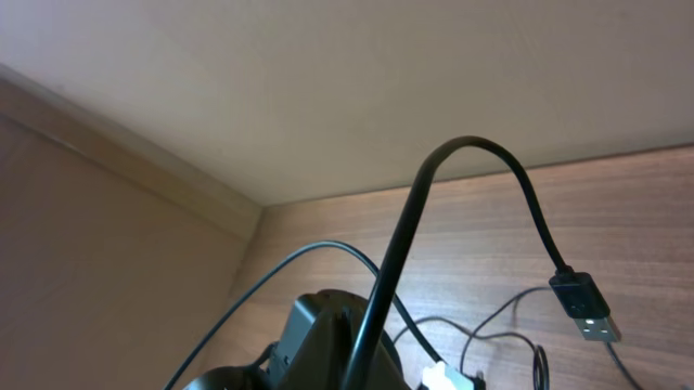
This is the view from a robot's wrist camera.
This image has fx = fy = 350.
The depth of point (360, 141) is 0.604 meters.
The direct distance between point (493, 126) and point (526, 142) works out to 0.056 meters.
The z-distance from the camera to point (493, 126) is 0.481 meters.
